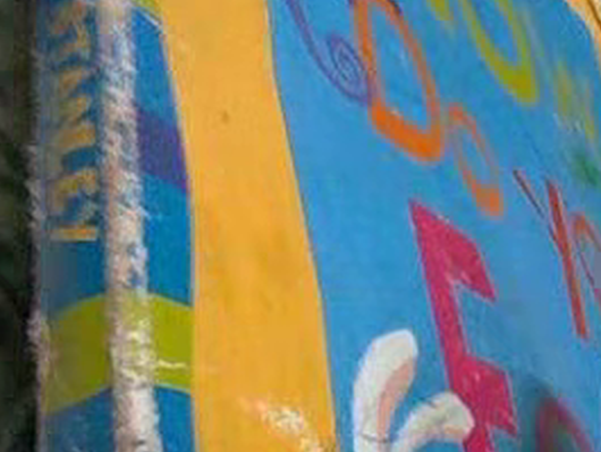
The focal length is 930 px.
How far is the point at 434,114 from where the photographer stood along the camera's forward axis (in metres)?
0.13

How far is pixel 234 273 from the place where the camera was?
0.08 metres

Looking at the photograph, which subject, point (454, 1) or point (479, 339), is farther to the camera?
point (454, 1)

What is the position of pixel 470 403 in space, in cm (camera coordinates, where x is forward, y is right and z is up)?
(10.5, 2.0, -2.0)

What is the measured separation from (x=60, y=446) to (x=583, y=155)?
0.15 metres

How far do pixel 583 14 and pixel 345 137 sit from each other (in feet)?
0.54

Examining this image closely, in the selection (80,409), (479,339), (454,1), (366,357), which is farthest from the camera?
(454,1)

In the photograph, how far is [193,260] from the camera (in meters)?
0.07

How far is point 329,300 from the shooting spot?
89mm

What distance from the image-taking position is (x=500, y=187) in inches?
5.58

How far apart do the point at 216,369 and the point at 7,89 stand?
4.6 centimetres

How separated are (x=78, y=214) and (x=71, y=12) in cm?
1.8

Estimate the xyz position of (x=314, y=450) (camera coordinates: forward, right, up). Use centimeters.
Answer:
(7.6, 0.1, -1.9)

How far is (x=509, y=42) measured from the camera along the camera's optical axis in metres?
0.18

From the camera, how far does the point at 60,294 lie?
67 millimetres

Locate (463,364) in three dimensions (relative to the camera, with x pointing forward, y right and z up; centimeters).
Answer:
(10.7, 1.9, -1.6)

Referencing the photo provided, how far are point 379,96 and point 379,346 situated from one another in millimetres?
39

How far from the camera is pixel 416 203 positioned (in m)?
0.12

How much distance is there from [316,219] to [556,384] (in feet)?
0.17

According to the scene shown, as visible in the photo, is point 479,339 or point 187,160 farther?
point 479,339

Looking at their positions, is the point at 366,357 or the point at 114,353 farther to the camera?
the point at 366,357

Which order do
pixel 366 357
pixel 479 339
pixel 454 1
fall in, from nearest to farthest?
pixel 366 357 < pixel 479 339 < pixel 454 1

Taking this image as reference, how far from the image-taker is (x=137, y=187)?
7.0 centimetres
